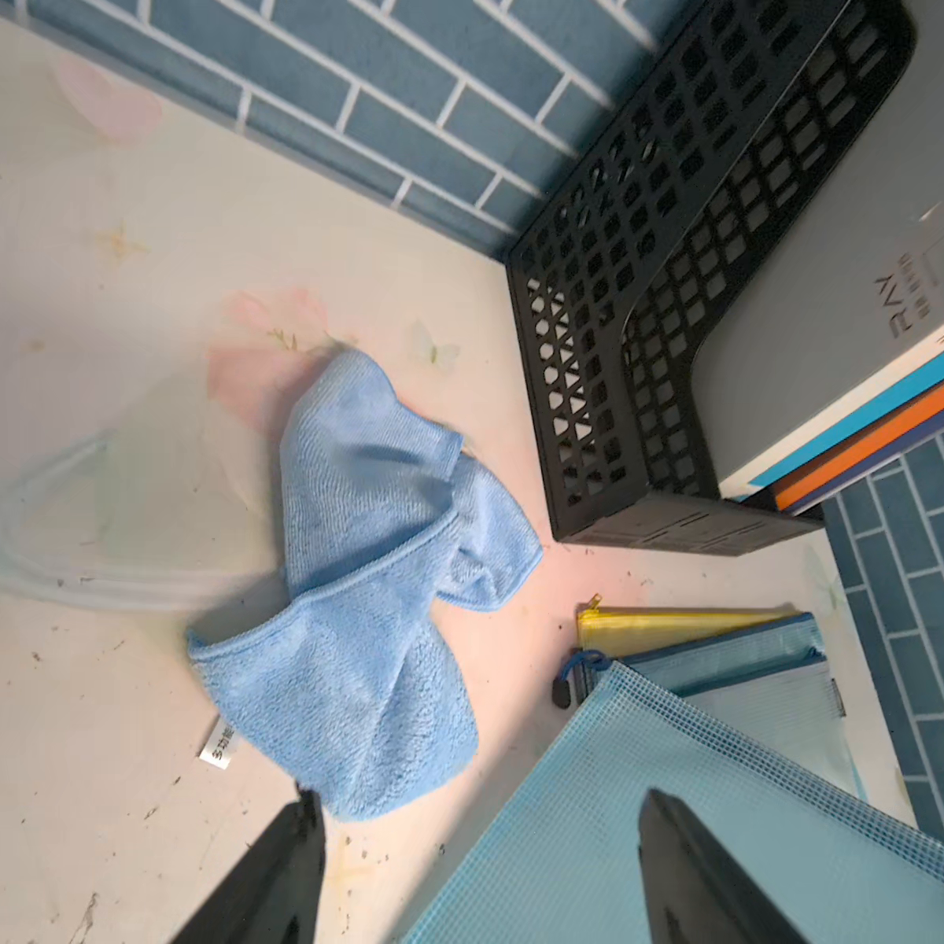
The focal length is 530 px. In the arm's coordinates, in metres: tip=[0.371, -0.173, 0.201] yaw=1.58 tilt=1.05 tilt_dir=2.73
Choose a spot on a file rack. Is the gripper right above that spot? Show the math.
File rack: at (608, 345)
Where the gripper would land: (234, 787)
Offset right in the image ≈ 0.178 m
Offset up in the image ≈ 0.257 m
Image right, in the arm's axes = (cos(yaw), sin(yaw)) = (cos(1.58), sin(1.58)) = (-0.009, 1.000)
Image up, in the arm's axes = (-sin(yaw), cos(yaw)) = (-1.000, -0.009)
Move = offset right × image right + offset up × image up = 0.178 × (-0.009, 1.000) + 0.257 × (-1.000, -0.009) = (-0.259, 0.176) m
Goal = tip + move = (0.371, -0.173) + (-0.259, 0.176) = (0.112, 0.003) m
Length of the move = √((-0.259)² + 0.176²) = 0.313 m
Lined up (within 0.02 m)? 0.313 ≥ 0.02, so no
